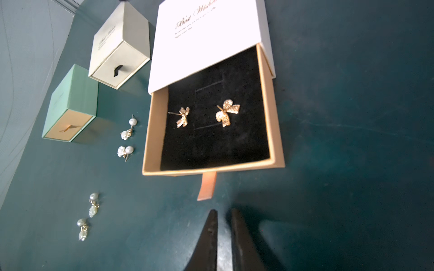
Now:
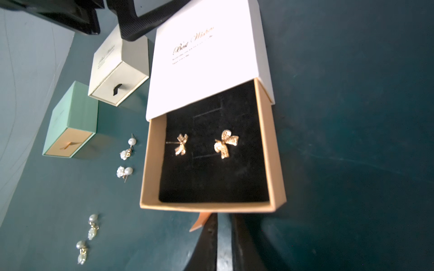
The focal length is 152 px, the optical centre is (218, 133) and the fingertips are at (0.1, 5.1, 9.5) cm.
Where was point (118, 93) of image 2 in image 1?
[119, 75]
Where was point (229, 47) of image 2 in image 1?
[231, 17]
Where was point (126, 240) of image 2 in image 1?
[126, 216]
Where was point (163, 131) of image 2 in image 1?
[165, 105]
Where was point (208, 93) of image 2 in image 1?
[211, 63]
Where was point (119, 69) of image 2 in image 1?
[120, 49]
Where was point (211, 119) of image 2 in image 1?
[213, 91]
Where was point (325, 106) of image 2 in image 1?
[324, 77]
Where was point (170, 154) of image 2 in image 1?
[172, 127]
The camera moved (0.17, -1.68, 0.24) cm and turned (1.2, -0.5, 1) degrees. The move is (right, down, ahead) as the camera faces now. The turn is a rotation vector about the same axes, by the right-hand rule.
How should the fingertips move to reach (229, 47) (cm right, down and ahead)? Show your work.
In image 1: (231, 17)
Lens distortion: small
With the camera's turn undone = (231, 17) rotated by (-1.2, 0.5, -1) degrees = (230, 22)
Parallax in y = 22 - 47 = -25 px
Pixels from centre = 22 - 133 = -111 px
Depth = (focal length * move down - pixels from centre * move ahead) / parallax = (152 * (-1.68) - (-111) * 0.24) / (-25) = (-255.36 - (-26.64)) / (-25) = -228.72 / (-25) = 9.1 cm
Right of the camera ≈ 0.7 cm
Down from the camera ≈ -4.8 cm
Offset = (right, down, depth) - fingertips = (0.7, -4.8, 9.1) - (0.1, 5.1, 9.5) = (0.6, -9.9, -0.4) cm
Would the fingertips close on that exact spot? no
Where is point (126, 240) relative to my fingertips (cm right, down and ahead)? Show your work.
In image 1: (126, 216)
Lens distortion: small, but non-square pixels can throw off triangulation
Estimated depth ≈ 15.3 cm
Right of the camera ≈ -9.3 cm
Down from the camera ≈ 10.0 cm
Offset = (right, down, depth) - fingertips = (-9.3, 10.0, 15.3) - (0.1, 5.1, 9.5) = (-9.4, 4.9, 5.8) cm
Would the fingertips close on that exact spot? no
